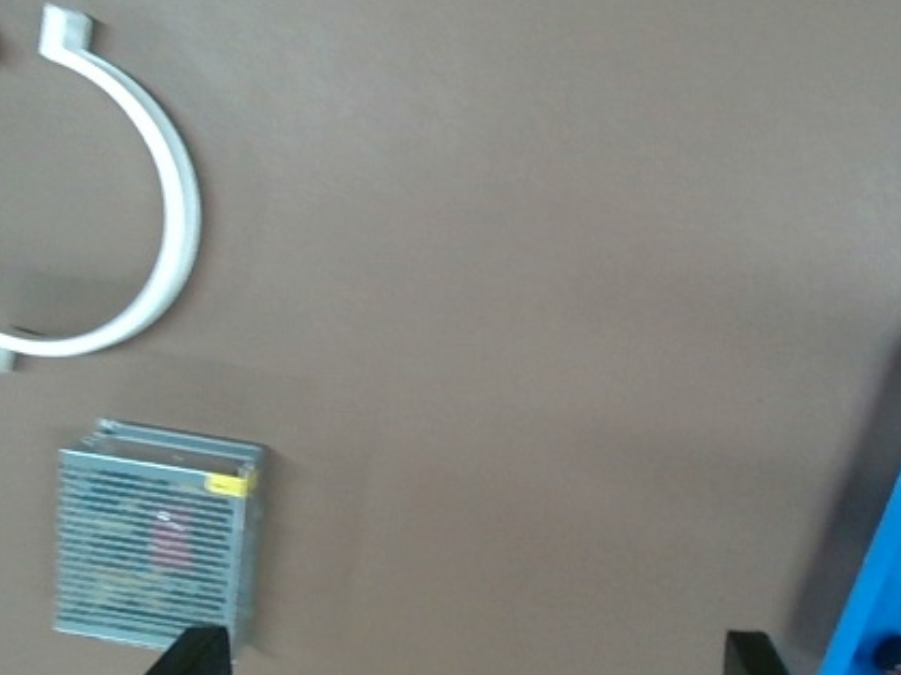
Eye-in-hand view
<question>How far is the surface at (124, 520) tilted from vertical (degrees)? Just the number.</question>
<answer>86</answer>
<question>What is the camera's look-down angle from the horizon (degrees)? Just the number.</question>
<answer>78</answer>
